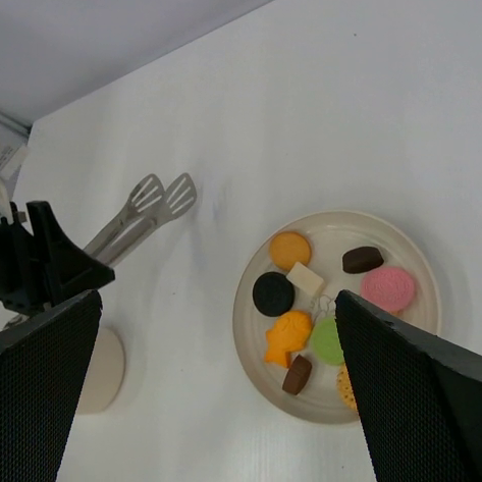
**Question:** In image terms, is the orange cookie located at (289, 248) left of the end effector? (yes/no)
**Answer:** no

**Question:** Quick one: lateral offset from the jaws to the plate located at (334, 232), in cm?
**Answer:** right 11.4 centimeters

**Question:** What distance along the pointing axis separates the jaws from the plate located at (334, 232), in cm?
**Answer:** 18.2 centimeters

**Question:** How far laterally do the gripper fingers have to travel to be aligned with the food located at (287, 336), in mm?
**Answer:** right 64 millimeters

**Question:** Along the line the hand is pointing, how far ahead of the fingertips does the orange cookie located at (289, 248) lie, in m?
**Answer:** 0.176 meters

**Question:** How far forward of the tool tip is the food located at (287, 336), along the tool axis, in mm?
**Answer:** 94 millimeters

